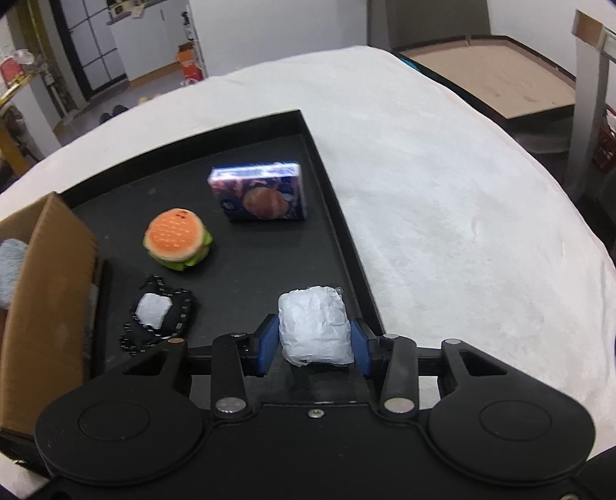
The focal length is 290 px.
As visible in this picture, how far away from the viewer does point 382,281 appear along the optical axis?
0.665 feet

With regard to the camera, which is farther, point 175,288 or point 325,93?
point 325,93

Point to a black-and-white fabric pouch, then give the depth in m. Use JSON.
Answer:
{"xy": [158, 314], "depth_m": 0.185}

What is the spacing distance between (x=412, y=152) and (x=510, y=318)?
19.6 centimetres

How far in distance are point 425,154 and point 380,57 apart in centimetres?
34.5

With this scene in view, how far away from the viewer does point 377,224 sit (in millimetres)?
233

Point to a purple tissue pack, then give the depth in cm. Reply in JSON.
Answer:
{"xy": [262, 192], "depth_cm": 21.6}

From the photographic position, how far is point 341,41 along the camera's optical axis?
1.26m

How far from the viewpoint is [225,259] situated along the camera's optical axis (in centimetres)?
22.5

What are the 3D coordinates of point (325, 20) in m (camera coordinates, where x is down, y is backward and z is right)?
(-1.225, -1.137, 0.054)

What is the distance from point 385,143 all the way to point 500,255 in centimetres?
17.4

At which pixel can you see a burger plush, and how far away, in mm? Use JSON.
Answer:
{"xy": [177, 239], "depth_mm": 209}

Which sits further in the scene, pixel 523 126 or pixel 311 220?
pixel 523 126

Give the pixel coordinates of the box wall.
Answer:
(50,300)

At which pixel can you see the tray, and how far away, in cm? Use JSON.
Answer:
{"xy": [270, 246], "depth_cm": 22.9}

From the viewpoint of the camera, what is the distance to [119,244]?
0.25 metres

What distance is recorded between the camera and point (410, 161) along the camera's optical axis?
274mm

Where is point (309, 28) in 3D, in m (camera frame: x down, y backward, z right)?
(-1.181, -1.158, -0.029)

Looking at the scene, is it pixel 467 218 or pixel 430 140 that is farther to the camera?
pixel 430 140

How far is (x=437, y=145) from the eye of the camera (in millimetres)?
287

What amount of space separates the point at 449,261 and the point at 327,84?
35.7 centimetres

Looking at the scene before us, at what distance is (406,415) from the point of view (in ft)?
0.17
